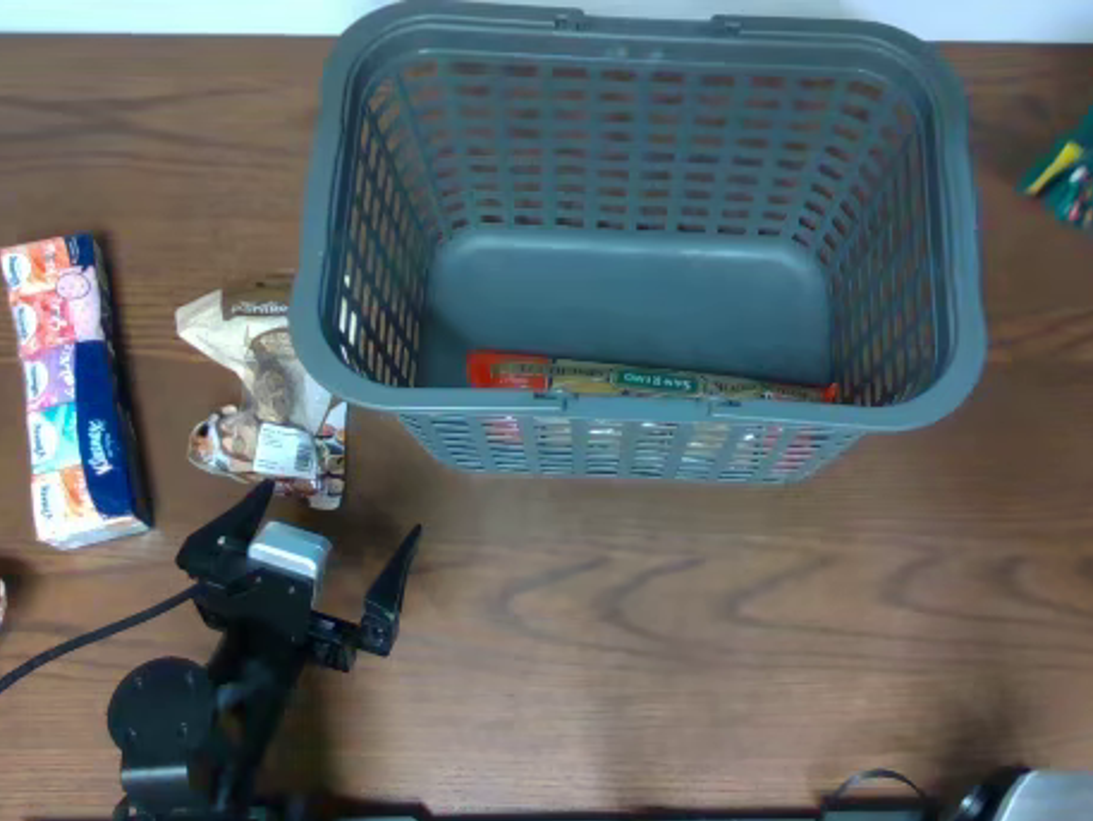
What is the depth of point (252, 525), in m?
0.747
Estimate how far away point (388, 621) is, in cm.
69.8
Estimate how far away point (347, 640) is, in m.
0.681
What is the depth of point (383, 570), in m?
0.714
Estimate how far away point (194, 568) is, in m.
0.706
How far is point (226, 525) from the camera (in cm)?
70.6
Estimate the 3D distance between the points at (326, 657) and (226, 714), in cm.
11.9
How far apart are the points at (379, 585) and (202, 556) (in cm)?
11.1
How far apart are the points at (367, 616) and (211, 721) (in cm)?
14.2
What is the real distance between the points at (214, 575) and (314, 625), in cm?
7.0
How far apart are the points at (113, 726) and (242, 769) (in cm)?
9.6
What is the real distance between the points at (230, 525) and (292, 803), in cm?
18.6
